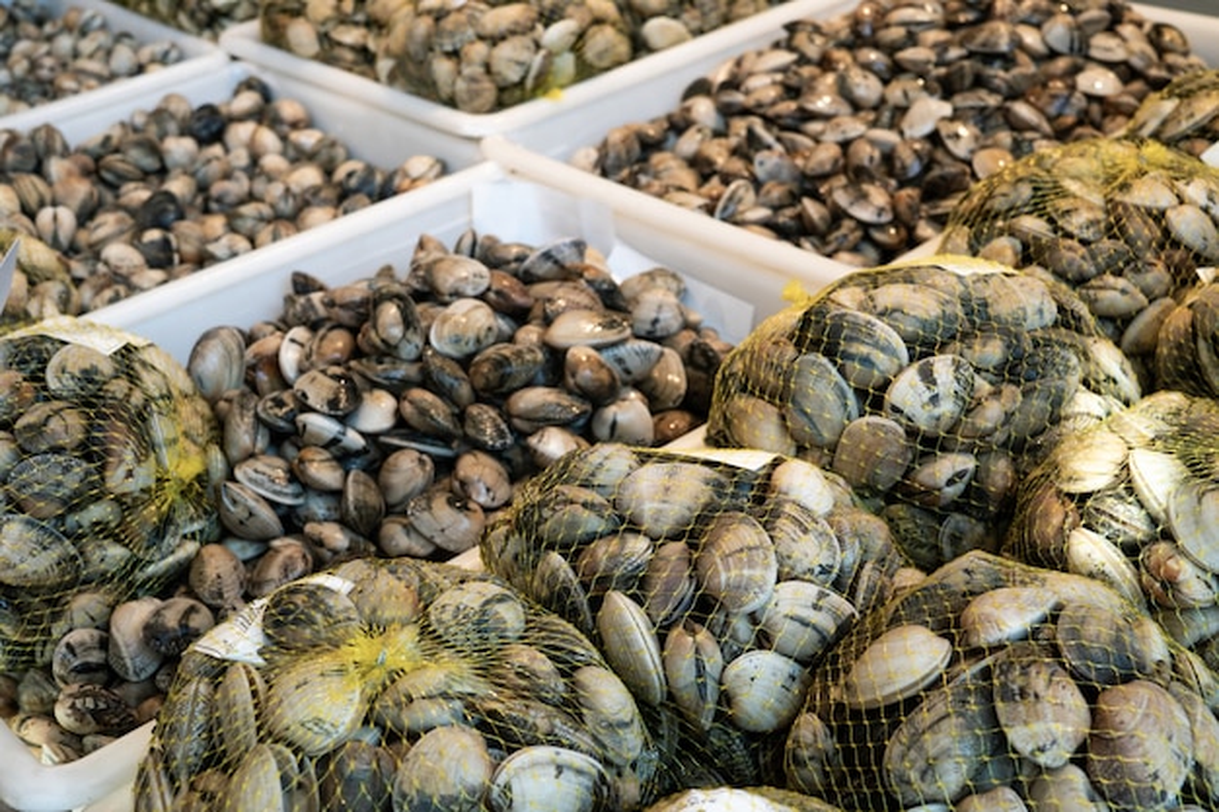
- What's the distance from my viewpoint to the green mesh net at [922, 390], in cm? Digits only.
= 77.1
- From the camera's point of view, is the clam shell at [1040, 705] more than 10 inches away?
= yes
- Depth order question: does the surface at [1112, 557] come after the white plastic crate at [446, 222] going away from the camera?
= no
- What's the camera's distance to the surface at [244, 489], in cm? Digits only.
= 92.2
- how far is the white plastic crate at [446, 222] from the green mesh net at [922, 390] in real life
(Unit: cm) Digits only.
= 50.0
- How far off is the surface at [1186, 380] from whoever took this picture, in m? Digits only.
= 0.826
